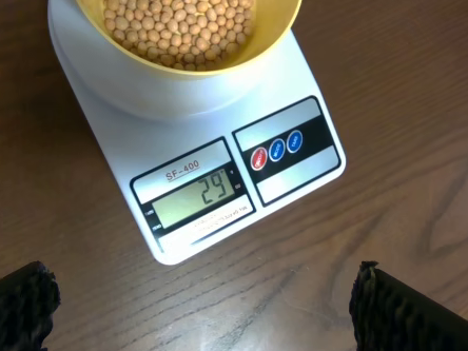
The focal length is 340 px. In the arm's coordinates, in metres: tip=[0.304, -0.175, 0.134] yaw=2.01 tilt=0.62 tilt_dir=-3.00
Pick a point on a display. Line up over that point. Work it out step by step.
Display: pixel (209, 189)
Spot straight below the gripper: (167, 244)
Offset right in the image ≈ 0.026 m
Offset up in the image ≈ 0.036 m
Image right, in the arm's axes = (cos(yaw), sin(yaw)) = (cos(2.01), sin(2.01)) = (-0.425, 0.905)
Image up, in the arm's axes = (-sin(yaw), cos(yaw)) = (-0.905, -0.425)
Move = offset right × image right + offset up × image up = 0.026 × (-0.425, 0.905) + 0.036 × (-0.905, -0.425) = (-0.044, 0.008) m
Goal = tip + move = (0.304, -0.175) + (-0.044, 0.008) = (0.260, -0.167) m
Length of the move = √((-0.044)² + 0.008²) = 0.045 m
Lined up already (within 0.02 m)? 0.045 ≥ 0.02, so no
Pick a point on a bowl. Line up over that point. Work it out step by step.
Bowl: pixel (272, 10)
Spot straight below the gripper: (167, 244)
Offset right in the image ≈ 0.053 m
Offset up in the image ≈ 0.136 m
Image right, in the arm's axes = (cos(yaw), sin(yaw)) = (cos(2.01), sin(2.01)) = (-0.425, 0.905)
Image up, in the arm's axes = (-sin(yaw), cos(yaw)) = (-0.905, -0.425)
Move = offset right × image right + offset up × image up = 0.053 × (-0.425, 0.905) + 0.136 × (-0.905, -0.425) = (-0.146, -0.010) m
Goal = tip + move = (0.304, -0.175) + (-0.146, -0.010) = (0.158, -0.185) m
Length of the move = √((-0.146)² + (-0.010)²) = 0.146 m
Lined up already (within 0.02 m)? 0.146 ≥ 0.02, so no
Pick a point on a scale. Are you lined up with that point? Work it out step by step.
Scale: pixel (211, 167)
Spot straight below the gripper: (167, 244)
Offset right in the image ≈ 0.027 m
Offset up in the image ≈ 0.050 m
Image right, in the arm's axes = (cos(yaw), sin(yaw)) = (cos(2.01), sin(2.01)) = (-0.425, 0.905)
Image up, in the arm's axes = (-sin(yaw), cos(yaw)) = (-0.905, -0.425)
Move = offset right × image right + offset up × image up = 0.027 × (-0.425, 0.905) + 0.050 × (-0.905, -0.425) = (-0.057, 0.003) m
Goal = tip + move = (0.304, -0.175) + (-0.057, 0.003) = (0.247, -0.172) m
Length of the move = √((-0.057)² + 0.003²) = 0.057 m
Lined up (within 0.02 m)? 0.057 ≥ 0.02, so no
